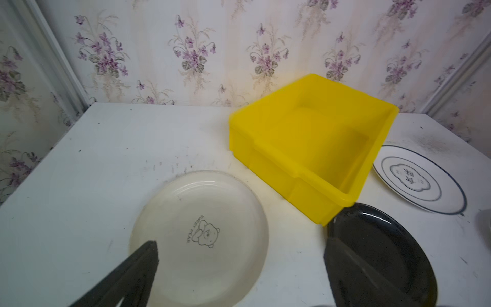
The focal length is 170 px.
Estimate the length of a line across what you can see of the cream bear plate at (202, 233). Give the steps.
Actual size ≈ 19.6 cm
Opposite edges: (130, 239), (268, 239)
Size in pixels = 268 - 130 = 138 px
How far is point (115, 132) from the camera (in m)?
0.416
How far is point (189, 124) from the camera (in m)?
0.461
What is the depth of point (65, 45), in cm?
43.5
